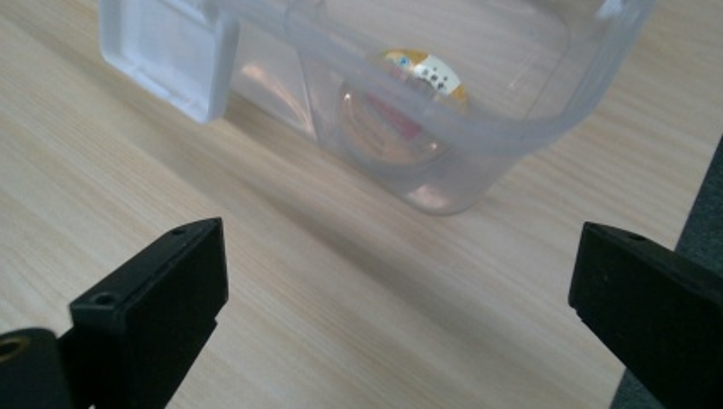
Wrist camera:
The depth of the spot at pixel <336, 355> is 183 millimeters.
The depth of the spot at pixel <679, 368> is 67 millimeters.
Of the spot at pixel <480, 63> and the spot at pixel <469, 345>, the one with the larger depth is the spot at pixel <480, 63>.
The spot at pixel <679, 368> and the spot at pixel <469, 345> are 126 millimeters apart.
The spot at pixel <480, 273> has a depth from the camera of 197 millimeters.
